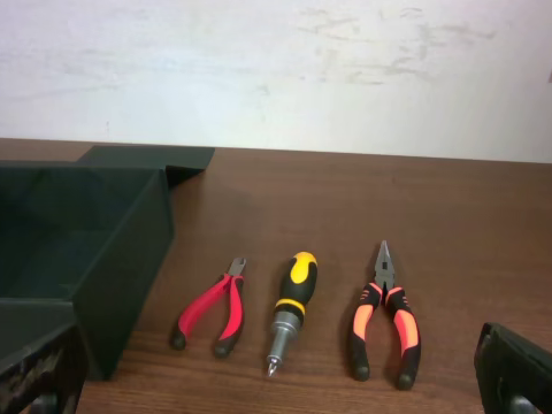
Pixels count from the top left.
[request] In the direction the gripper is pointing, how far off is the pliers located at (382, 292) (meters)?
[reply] roughly 0.191 meters
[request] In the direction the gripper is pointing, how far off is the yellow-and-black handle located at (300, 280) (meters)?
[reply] roughly 0.188 meters
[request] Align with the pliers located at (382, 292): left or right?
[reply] right
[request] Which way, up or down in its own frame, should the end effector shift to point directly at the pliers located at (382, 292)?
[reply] down
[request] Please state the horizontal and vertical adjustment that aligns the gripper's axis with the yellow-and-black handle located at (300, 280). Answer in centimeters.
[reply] 1.2 centimeters right, then 11.5 centimeters down
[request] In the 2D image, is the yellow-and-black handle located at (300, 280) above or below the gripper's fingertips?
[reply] above
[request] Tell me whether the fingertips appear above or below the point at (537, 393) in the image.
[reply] above
